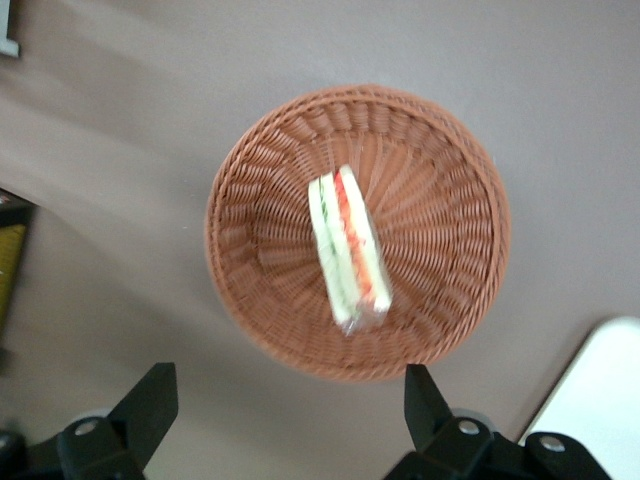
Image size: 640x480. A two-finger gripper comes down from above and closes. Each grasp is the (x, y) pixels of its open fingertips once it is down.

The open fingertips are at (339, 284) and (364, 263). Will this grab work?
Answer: No

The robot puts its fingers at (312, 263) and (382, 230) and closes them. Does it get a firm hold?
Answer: Yes

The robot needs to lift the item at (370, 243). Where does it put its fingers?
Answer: [[312, 264], [382, 229]]

